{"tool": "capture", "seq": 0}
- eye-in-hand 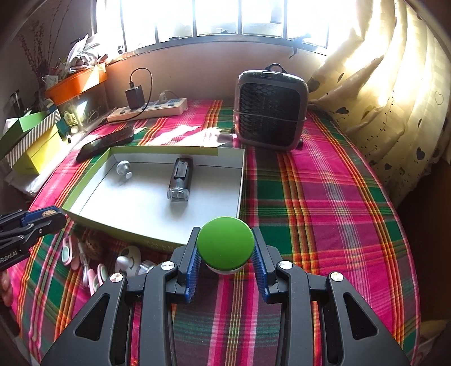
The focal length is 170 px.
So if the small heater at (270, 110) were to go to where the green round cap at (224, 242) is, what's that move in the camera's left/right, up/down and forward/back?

left 7.0 cm, then down 14.9 cm, then back 14.5 cm

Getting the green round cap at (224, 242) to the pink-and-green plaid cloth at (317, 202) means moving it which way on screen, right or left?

right

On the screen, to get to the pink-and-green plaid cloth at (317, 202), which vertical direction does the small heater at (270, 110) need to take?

down

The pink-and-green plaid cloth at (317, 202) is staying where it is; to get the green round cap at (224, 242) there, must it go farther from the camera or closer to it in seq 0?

farther

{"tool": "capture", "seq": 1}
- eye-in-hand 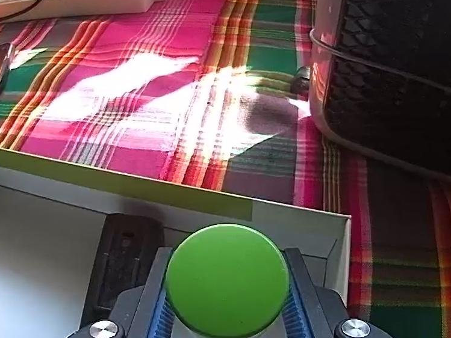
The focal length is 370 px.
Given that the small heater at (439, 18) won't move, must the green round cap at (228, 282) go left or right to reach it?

right

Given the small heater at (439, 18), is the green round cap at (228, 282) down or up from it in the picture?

down

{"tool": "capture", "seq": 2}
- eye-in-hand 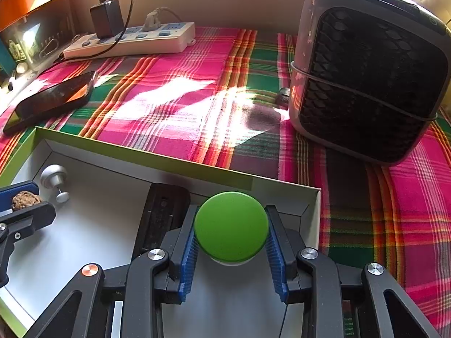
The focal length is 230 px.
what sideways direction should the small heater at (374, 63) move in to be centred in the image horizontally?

left

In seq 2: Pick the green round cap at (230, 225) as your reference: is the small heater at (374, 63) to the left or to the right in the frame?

right

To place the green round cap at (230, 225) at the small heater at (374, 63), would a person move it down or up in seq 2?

up

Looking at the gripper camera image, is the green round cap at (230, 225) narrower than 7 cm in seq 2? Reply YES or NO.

YES

